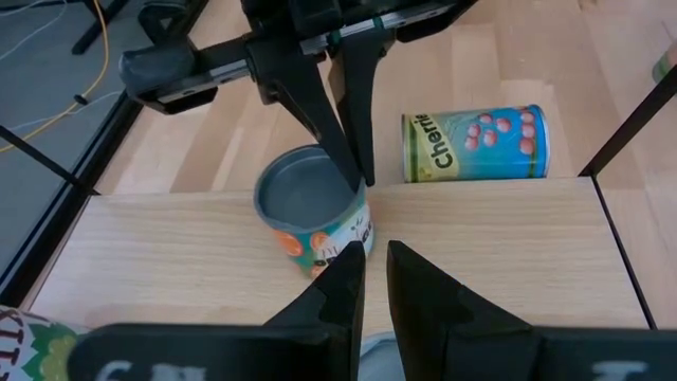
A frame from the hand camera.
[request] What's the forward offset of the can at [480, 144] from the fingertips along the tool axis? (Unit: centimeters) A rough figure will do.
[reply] 14 cm
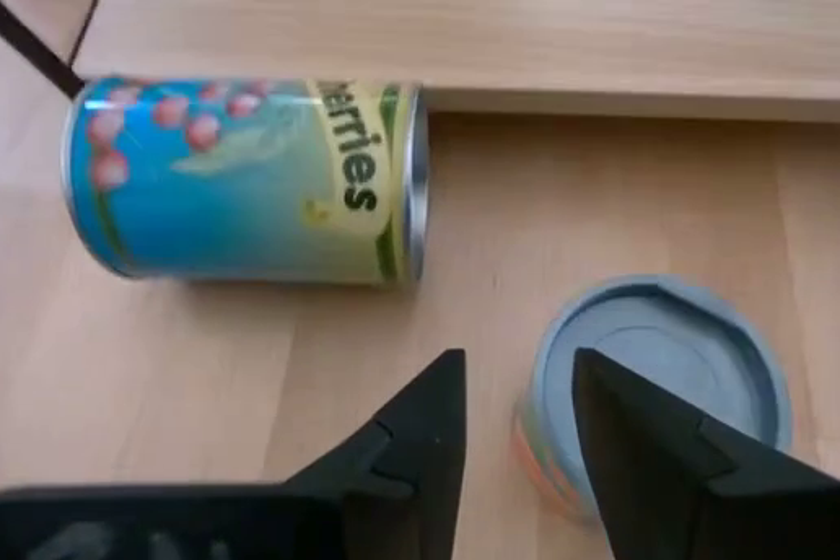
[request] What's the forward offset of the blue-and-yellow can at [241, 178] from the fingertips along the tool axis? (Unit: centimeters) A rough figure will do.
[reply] 6 cm
